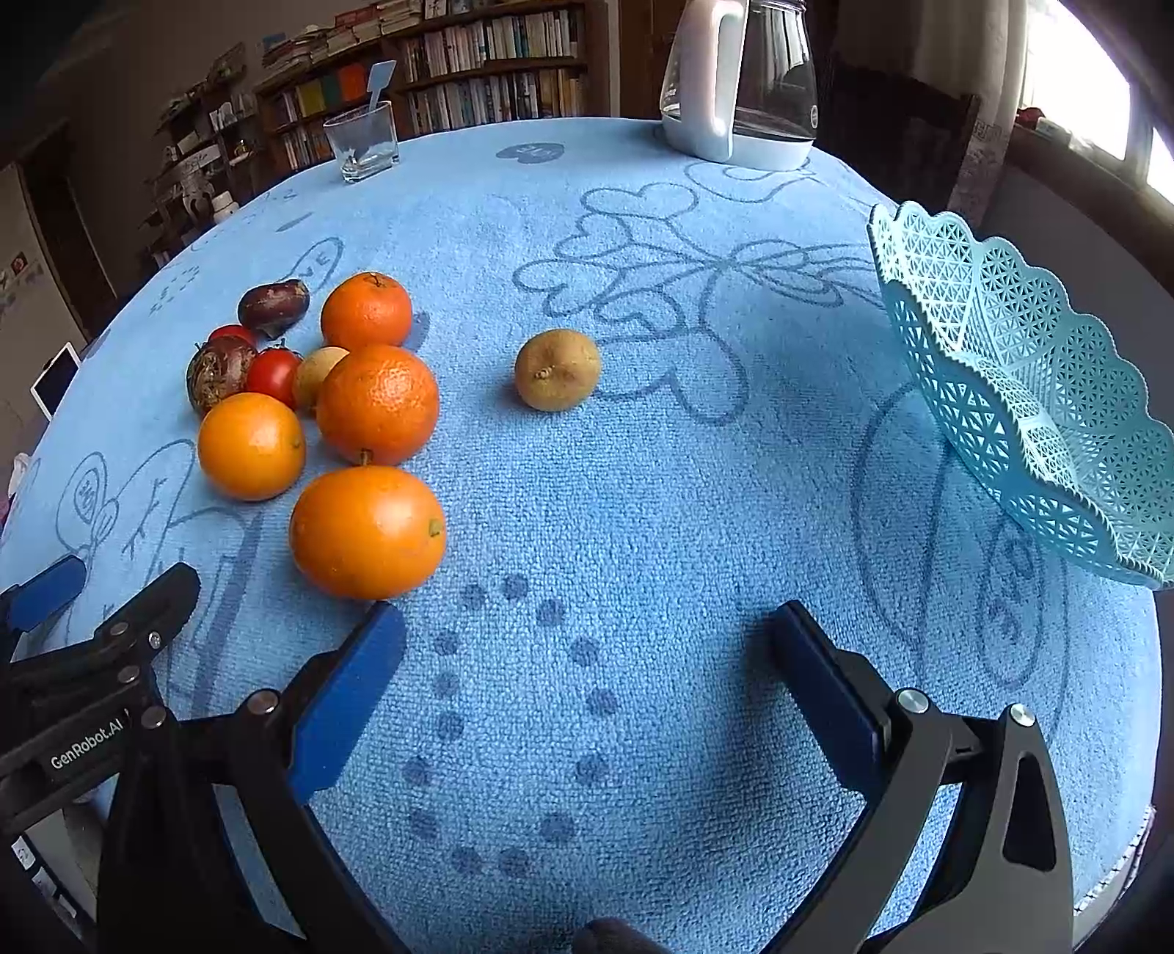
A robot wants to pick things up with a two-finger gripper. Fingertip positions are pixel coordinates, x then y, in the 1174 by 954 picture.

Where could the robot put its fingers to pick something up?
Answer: [[285, 574], [495, 532]]

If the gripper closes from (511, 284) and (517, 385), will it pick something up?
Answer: No

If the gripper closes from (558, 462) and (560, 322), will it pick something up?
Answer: Yes

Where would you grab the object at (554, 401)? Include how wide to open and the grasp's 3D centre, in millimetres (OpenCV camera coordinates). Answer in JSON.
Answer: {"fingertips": [[486, 390], [631, 375]], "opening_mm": 48, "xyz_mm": [-7, -32, 145]}

